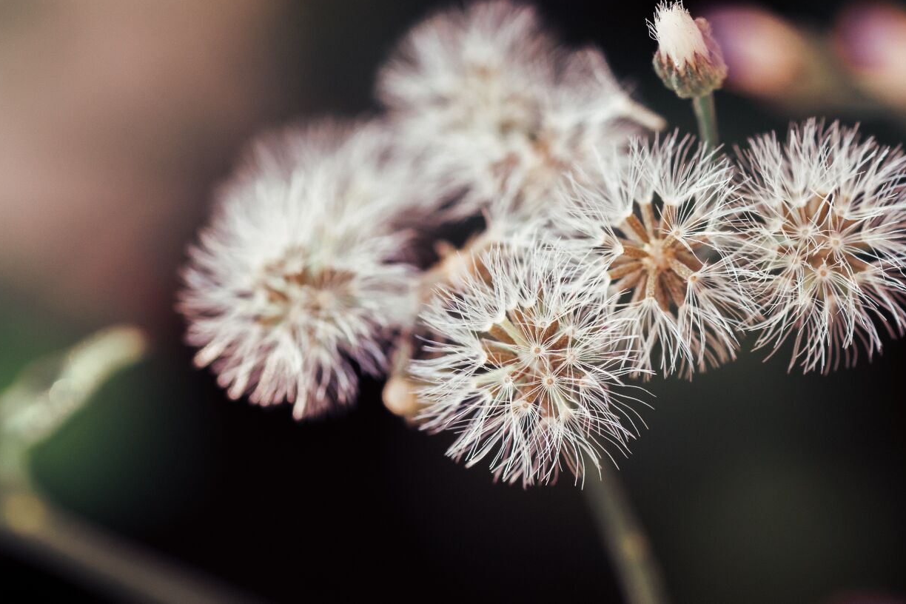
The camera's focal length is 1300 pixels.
Query: Please identify which of pixel column 737, row 123 and the flower cluster is nearest the camera.
Result: The flower cluster.
Query: Estimate the distance between the camera and the feathery pappus at column 308, row 266.
Result: About 6.3 cm.
Query: How far off is pixel column 878, row 37 from whoever took this picture?
Result: About 8.9 cm.
Query: From this vantage point, how far off is pixel column 616, row 294?
Result: About 5.6 cm.
